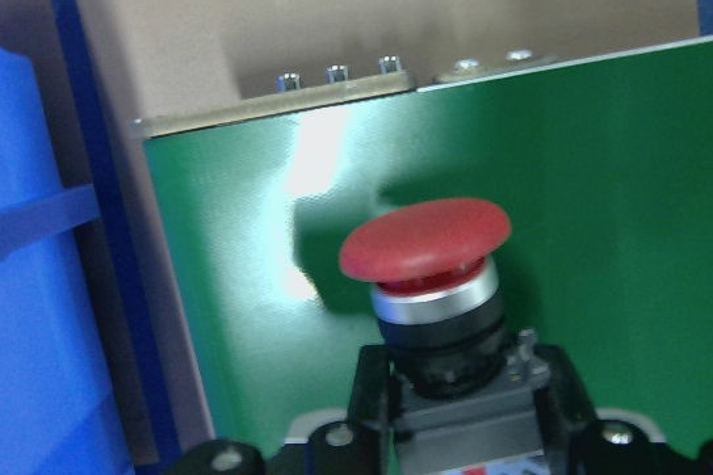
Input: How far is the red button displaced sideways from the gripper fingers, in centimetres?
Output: left 1.2
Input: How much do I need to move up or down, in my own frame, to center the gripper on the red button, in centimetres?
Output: up 4.3
